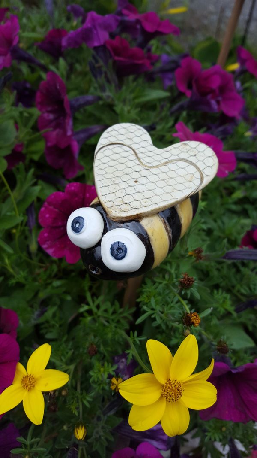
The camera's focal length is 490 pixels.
Prompt: How wide is the handmade bee ornament, for grasping purposes?
Response: about 4.2 centimetres

Prompt: Measure the yellow bidens flower at [169, 388] for me, longest side.
Response: about 4.0 centimetres

Prompt: checking depth order, the heart-shaped wing at [147, 171] or the magenta petunia flower at [60, 218] nearer the camera?
Response: the heart-shaped wing

Prompt: the depth at the yellow bidens flower at [169, 388]?
Response: about 18.8 centimetres

Prompt: What's the span of the heart-shaped wing at [147, 171] along its longest direction?
Response: about 4.9 centimetres

